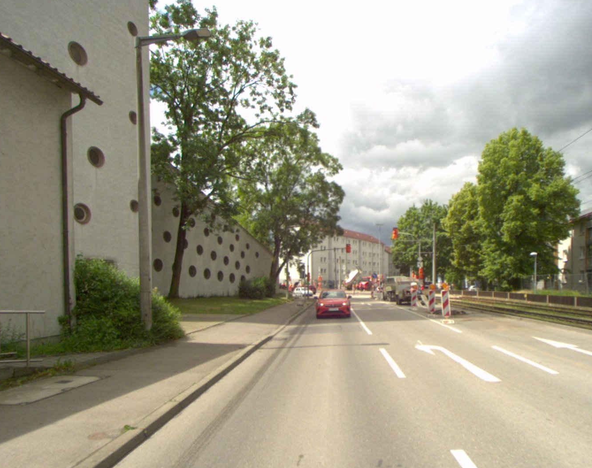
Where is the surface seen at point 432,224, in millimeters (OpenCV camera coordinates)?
(21626, -1324, 61702)

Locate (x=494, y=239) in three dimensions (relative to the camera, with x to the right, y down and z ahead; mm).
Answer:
(22236, 612, 42911)

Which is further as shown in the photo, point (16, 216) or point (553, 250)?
point (553, 250)

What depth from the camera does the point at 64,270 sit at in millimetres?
9871

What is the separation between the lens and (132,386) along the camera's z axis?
6.56 meters

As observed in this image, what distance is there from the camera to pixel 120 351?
938 cm

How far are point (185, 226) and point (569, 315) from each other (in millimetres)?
25179

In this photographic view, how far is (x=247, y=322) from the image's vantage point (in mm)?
17257

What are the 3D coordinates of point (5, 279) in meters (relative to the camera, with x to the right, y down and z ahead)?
(-5.74, 0.99, 8.66)

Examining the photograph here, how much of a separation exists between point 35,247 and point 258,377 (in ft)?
19.0

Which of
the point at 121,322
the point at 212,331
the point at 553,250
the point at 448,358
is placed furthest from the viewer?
the point at 553,250

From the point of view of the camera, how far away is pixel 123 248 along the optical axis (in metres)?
22.9

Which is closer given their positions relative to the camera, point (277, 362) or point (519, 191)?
point (277, 362)

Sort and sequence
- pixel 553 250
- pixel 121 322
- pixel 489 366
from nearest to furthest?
pixel 489 366 → pixel 121 322 → pixel 553 250

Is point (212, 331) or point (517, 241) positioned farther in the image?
point (517, 241)

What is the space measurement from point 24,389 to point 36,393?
0.26 meters

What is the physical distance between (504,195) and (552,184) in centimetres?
438

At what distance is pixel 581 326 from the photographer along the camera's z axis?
47.6ft

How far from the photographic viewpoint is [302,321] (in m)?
19.2

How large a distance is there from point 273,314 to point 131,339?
493 inches

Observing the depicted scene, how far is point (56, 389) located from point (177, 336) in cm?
494

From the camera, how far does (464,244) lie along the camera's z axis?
161 feet

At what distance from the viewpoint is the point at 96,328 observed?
951 centimetres
